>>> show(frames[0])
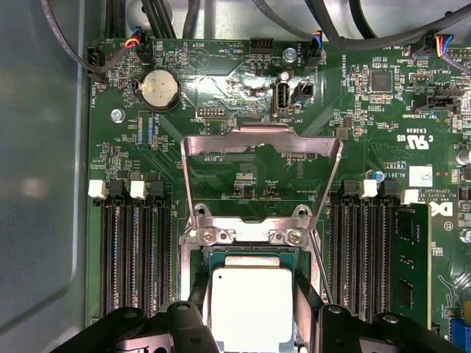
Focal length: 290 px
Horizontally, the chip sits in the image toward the right.
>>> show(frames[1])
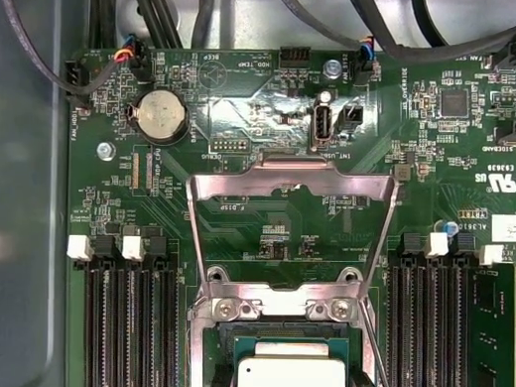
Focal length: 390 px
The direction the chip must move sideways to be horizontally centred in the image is left.
